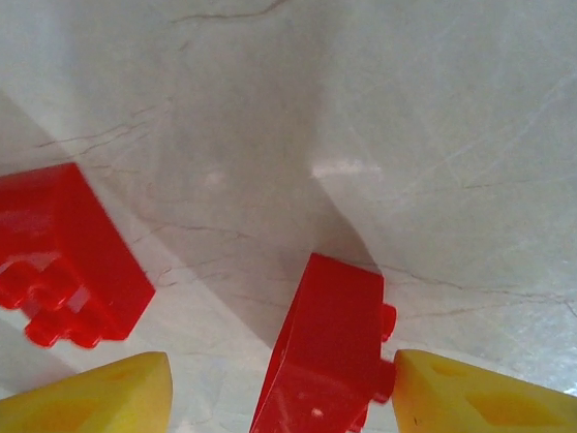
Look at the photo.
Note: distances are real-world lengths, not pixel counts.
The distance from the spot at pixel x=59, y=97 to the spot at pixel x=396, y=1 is 7.4 cm.
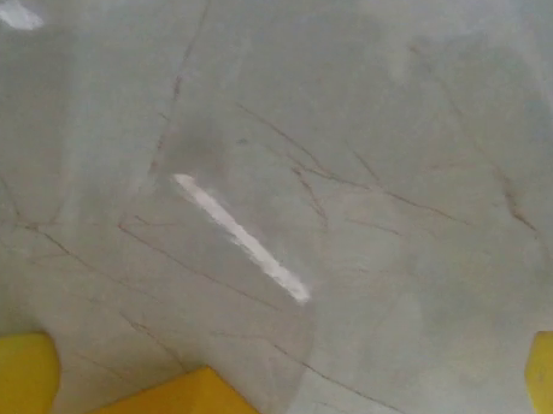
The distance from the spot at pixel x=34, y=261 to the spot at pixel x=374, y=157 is 5.9 cm.
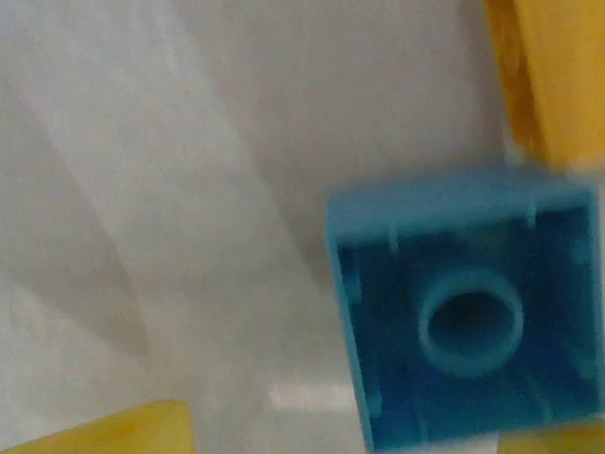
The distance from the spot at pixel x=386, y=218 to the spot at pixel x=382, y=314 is 2.1 cm.
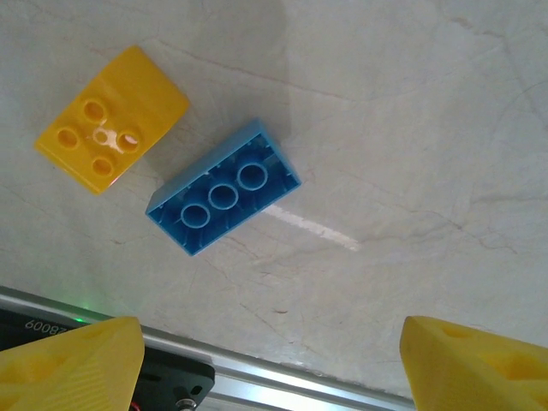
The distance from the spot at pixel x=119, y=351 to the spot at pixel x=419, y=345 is 7.3 cm.
